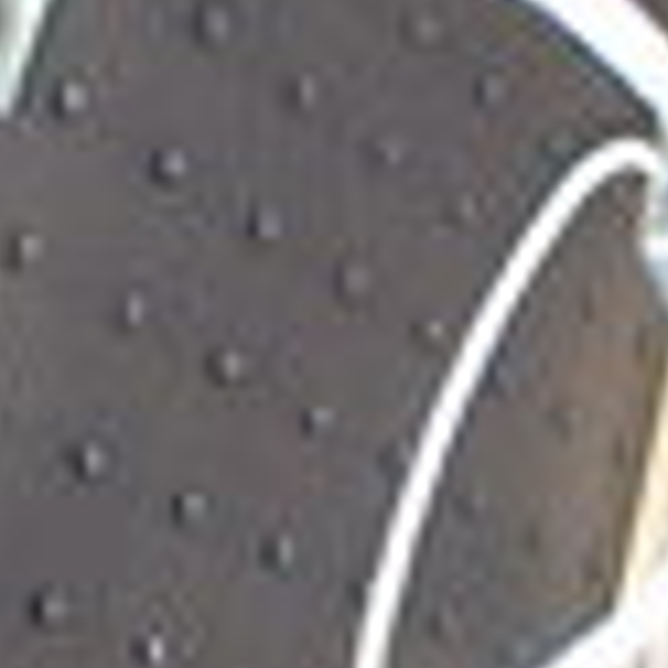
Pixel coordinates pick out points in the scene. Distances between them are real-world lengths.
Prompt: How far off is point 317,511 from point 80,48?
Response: roughly 9.6 centimeters

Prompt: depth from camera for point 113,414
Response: roughly 23.8 centimeters

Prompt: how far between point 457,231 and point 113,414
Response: roughly 9.4 centimeters

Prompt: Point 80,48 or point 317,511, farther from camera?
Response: point 317,511

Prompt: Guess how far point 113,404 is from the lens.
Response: roughly 23.8 centimeters

